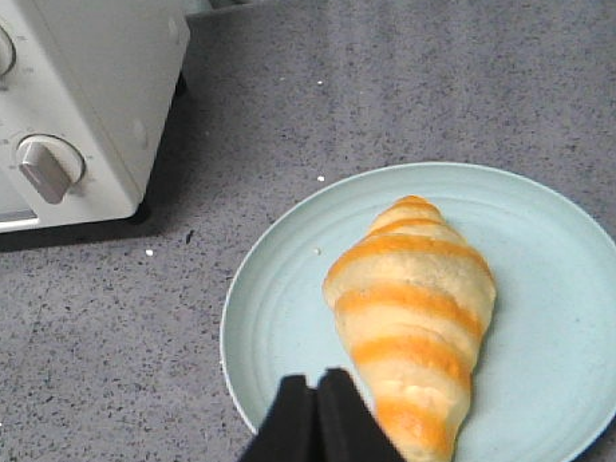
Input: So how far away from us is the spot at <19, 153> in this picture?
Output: around 36.3 centimetres
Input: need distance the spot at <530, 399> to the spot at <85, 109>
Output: around 26.5 centimetres
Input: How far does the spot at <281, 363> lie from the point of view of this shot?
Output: around 33.6 centimetres
